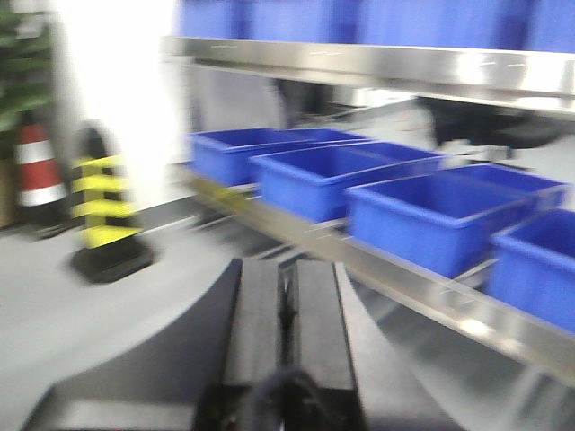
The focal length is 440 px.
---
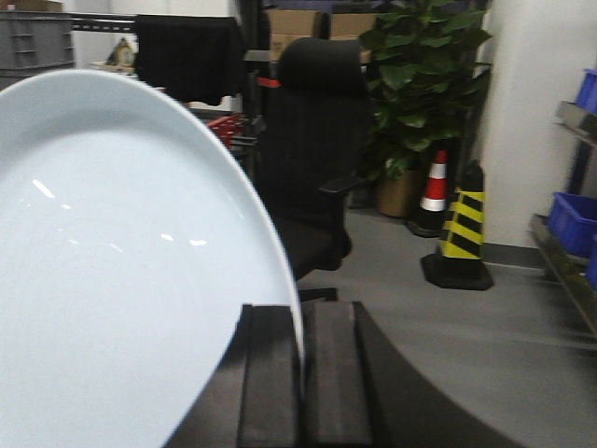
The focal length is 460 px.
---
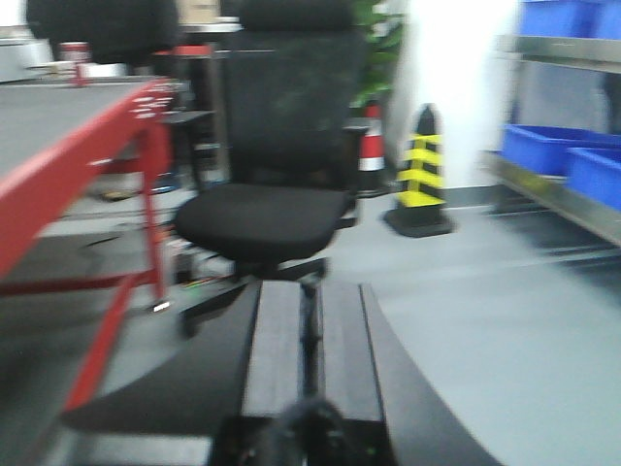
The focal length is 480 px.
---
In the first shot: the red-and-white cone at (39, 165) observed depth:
2.0 m
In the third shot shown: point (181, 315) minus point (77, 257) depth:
-0.5 m
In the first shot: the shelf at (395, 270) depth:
1.2 m
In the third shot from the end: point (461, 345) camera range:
1.4 m
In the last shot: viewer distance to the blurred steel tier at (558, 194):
1.9 m
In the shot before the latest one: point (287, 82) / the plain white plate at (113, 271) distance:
1.7 m
